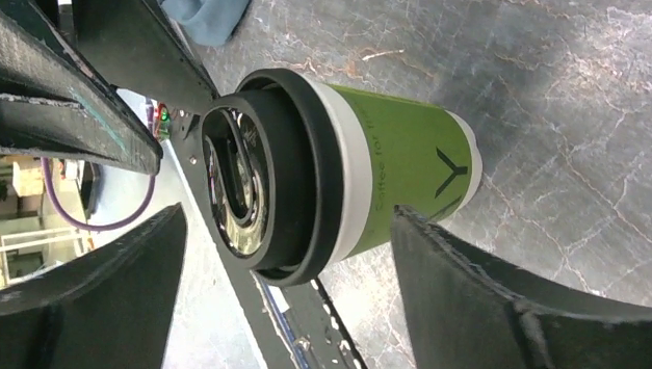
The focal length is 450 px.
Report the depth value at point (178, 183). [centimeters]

53.5

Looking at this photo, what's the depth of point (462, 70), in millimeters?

241

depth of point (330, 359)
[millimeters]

349

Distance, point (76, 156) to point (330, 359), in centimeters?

25.3

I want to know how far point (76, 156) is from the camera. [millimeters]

166

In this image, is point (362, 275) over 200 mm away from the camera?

Yes.

